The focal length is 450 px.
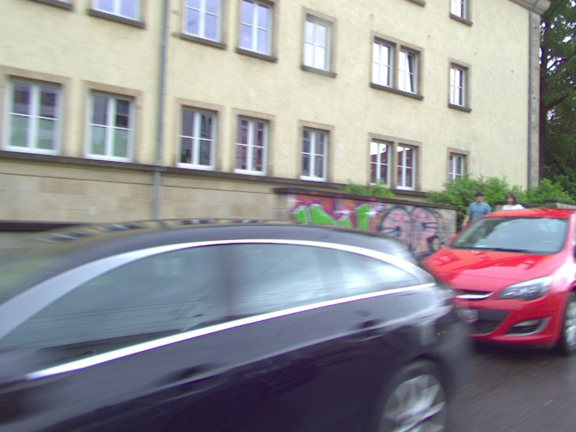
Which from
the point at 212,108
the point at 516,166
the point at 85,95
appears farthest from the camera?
the point at 516,166

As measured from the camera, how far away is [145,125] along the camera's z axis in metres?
12.7

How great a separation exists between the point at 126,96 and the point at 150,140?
1332mm

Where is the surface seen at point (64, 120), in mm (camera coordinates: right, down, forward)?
(-5712, -2362, 11667)

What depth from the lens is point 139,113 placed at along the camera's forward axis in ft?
41.2

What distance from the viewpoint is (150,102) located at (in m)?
12.8

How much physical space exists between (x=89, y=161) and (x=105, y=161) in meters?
0.39

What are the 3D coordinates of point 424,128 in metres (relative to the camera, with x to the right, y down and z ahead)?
(5.63, -3.50, 18.24)

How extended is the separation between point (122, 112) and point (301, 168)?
6.34 metres

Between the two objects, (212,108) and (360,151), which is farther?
(360,151)

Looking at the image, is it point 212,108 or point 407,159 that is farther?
point 407,159

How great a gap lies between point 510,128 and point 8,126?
20385 mm

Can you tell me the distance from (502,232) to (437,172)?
1245 cm

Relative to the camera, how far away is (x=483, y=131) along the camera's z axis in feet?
66.3

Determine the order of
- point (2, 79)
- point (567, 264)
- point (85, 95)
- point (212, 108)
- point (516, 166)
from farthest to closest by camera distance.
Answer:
point (516, 166) → point (212, 108) → point (85, 95) → point (2, 79) → point (567, 264)

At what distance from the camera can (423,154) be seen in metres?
18.2

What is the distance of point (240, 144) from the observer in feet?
48.7

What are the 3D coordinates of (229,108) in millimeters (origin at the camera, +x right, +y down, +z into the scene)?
(-1804, -3228, 13927)

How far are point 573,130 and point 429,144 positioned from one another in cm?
2293

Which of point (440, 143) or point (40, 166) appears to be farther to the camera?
point (440, 143)

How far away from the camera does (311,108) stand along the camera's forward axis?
15478 millimetres

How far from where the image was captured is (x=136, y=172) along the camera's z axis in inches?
491

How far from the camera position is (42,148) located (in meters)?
11.6
